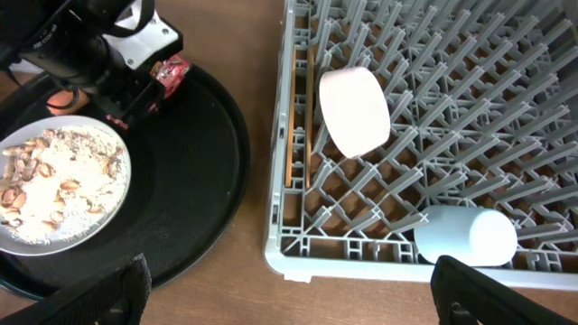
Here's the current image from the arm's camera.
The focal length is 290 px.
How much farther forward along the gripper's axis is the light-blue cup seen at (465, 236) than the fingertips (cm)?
Roughly 17.2cm ahead of the tips.

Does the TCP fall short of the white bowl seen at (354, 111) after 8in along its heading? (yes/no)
yes

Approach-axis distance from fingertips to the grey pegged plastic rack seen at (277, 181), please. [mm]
Around 198mm forward.

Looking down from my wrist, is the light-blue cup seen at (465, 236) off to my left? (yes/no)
no

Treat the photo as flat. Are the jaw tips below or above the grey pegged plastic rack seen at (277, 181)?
The jaw tips appear below the grey pegged plastic rack seen at (277, 181) in the photo.

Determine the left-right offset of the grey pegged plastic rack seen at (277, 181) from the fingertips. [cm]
For the grey pegged plastic rack seen at (277, 181): 1.0cm to the left.

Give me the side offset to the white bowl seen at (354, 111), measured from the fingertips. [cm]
7.7cm to the right, more or less.

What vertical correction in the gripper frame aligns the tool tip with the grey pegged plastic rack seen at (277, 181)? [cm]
For the arm to point straight at the grey pegged plastic rack seen at (277, 181), its up/down shift in the tool frame is 7.5cm down.

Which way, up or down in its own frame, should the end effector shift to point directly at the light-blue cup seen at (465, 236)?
In gripper coordinates, pointing straight at the light-blue cup seen at (465, 236) requires the gripper to move down.

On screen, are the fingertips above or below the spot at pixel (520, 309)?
The fingertips appear above the spot at pixel (520, 309) in the picture.

